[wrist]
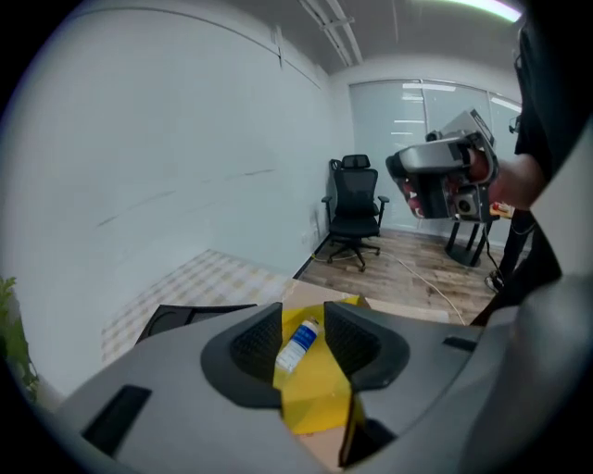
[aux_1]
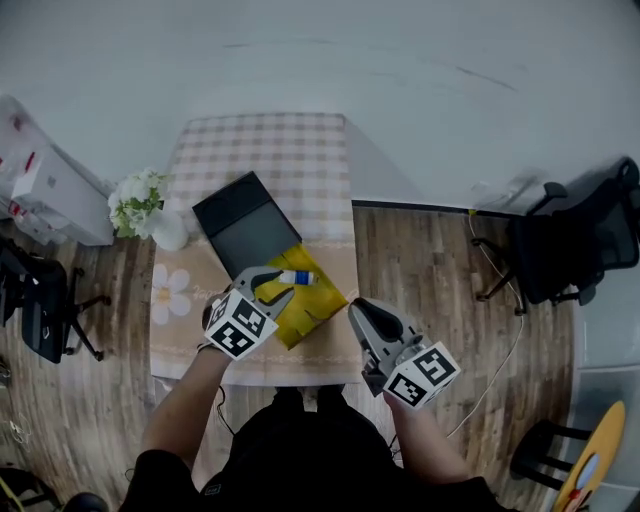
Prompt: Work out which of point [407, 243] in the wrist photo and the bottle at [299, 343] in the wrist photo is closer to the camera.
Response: The bottle at [299, 343] in the wrist photo.

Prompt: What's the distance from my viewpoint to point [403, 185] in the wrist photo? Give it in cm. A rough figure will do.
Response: 14 cm.

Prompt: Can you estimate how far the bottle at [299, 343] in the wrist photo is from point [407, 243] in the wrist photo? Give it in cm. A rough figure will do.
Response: 214 cm.

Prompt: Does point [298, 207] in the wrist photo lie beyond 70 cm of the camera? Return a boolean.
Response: True

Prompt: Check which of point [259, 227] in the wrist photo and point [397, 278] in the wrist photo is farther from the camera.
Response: Point [397, 278] in the wrist photo.

